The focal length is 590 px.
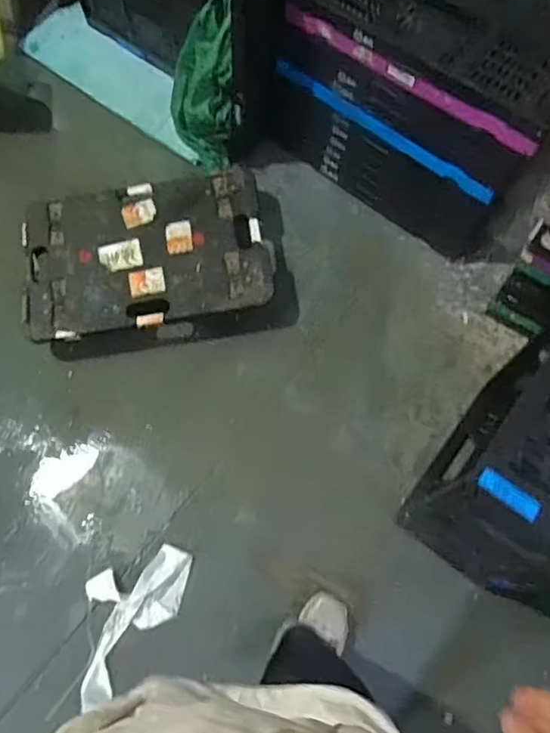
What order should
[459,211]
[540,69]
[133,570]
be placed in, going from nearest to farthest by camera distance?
[540,69] → [133,570] → [459,211]

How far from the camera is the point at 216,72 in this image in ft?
4.407

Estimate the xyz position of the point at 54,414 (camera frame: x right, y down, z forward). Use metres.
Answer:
(-0.529, 0.115, 1.417)

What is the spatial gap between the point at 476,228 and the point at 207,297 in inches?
26.24

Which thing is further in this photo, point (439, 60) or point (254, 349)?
point (254, 349)

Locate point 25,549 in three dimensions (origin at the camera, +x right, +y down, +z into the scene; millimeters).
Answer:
(-550, 404, 1303)

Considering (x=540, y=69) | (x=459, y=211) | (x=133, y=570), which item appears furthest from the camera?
(x=459, y=211)

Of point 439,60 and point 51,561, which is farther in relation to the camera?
point 51,561

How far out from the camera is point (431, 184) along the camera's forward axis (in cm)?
138.5

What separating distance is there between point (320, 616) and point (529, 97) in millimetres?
1082

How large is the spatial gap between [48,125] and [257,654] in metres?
1.573

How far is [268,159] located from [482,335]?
2.391 ft

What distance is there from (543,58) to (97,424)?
1.211 meters

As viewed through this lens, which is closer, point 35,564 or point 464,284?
point 35,564

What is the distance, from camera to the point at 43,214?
1445 mm

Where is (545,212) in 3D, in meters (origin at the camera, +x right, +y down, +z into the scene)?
(0.484, -0.276, 1.069)

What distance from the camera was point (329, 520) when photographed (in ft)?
4.099

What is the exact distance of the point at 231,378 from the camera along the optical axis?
1.371 m

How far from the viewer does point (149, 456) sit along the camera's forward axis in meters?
1.361

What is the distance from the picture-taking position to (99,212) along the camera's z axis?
142.9cm

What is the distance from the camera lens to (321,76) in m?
1.328

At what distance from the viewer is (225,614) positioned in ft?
4.042

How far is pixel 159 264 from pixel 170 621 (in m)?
0.787
